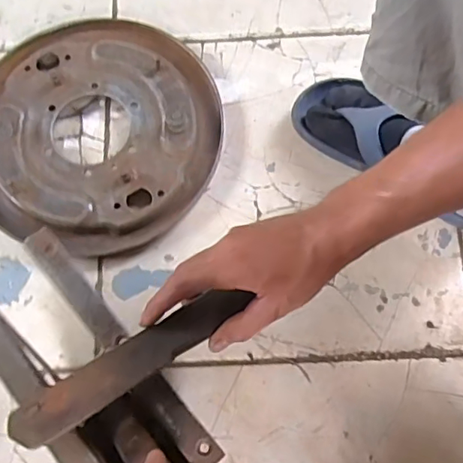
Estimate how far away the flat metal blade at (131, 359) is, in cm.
37.8
